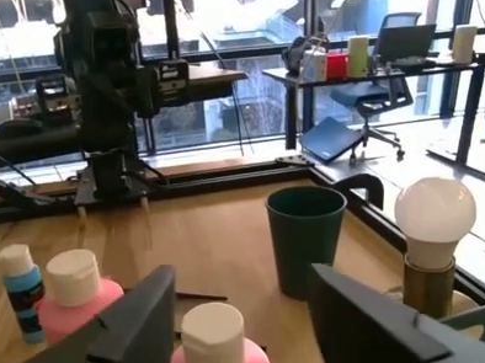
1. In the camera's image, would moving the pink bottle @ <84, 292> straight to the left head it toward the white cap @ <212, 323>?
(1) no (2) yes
1
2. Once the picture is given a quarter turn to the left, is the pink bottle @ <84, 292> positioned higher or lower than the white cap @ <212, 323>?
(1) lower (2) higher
1
